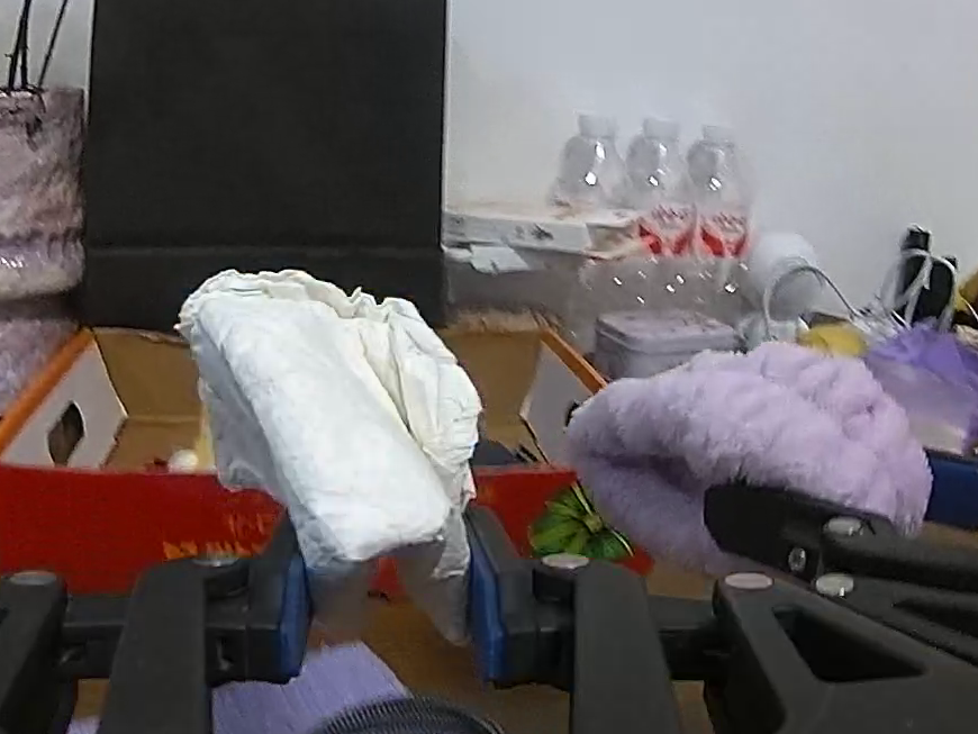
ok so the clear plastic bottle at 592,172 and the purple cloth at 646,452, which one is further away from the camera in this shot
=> the clear plastic bottle
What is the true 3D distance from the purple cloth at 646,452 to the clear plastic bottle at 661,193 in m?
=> 0.558 metres
